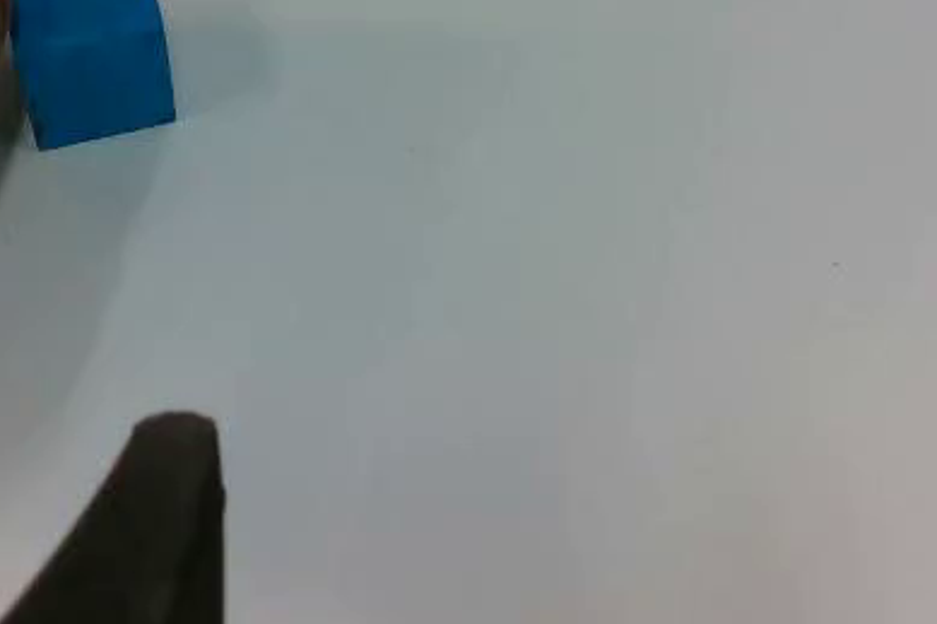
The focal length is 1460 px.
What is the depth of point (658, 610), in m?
0.39
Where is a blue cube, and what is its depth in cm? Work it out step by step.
Location: (90, 37)
Edges: (14, 53), (163, 24)
Size in the image = √((163 - 14)² + (53 - 24)²) = 152 px
Physical size ≈ 4.8 cm
Distance from the camera = focal length × physical size / size in the image = 1460 × 4.8 / 152 = 46.1 cm
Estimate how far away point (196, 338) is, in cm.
45.1
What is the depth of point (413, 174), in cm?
48.9
